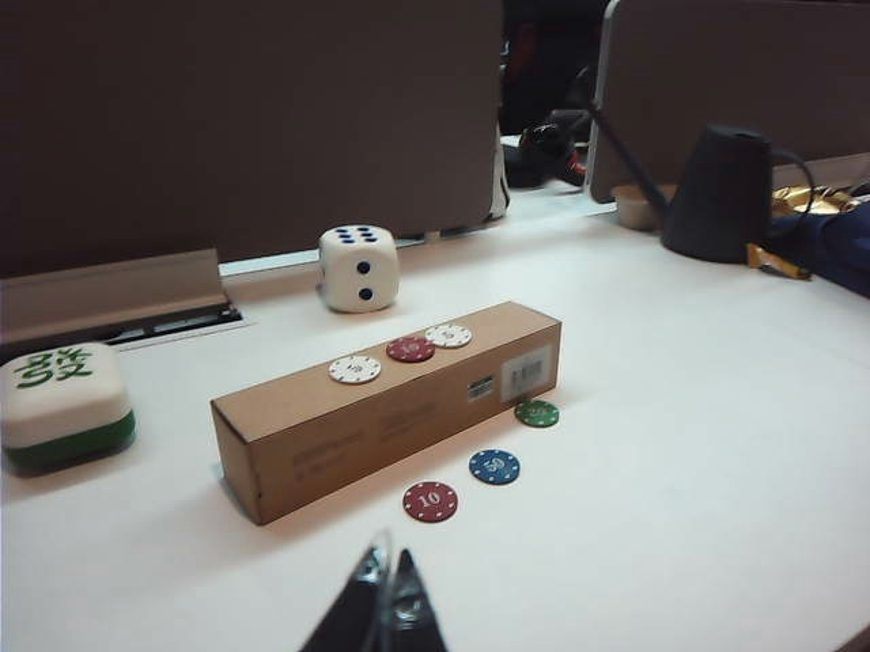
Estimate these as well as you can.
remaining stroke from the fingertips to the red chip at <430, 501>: 0.251 m.
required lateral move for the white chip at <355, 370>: Left.
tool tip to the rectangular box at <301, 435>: 0.320 m.
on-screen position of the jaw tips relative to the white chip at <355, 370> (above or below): Below.
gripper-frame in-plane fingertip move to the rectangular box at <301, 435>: Left 0.088 m and down 0.177 m.
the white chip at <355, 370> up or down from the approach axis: Down.
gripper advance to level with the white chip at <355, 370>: 0.319 m.
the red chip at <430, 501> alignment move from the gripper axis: Left 0.005 m and down 0.234 m.
